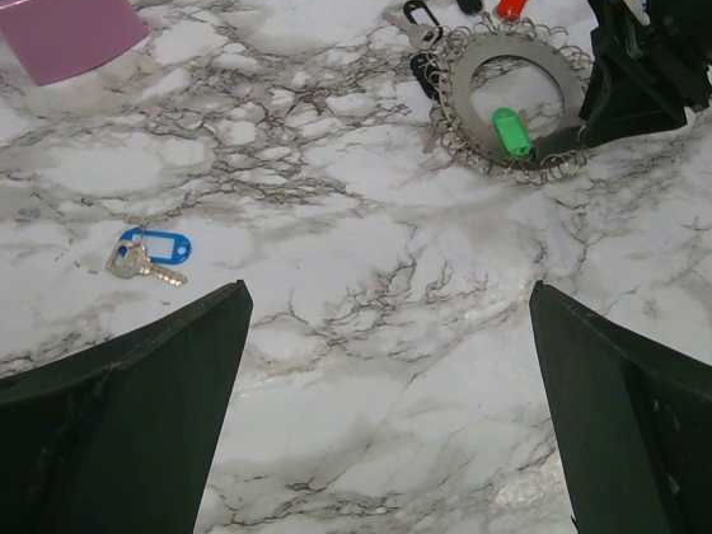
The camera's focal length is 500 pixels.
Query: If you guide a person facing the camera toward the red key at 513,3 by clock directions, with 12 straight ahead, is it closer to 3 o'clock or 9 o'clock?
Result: 9 o'clock
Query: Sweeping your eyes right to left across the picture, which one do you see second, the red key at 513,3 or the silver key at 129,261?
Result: the silver key
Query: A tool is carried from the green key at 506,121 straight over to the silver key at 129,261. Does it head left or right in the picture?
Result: left
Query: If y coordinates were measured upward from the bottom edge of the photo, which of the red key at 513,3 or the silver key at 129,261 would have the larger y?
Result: the red key
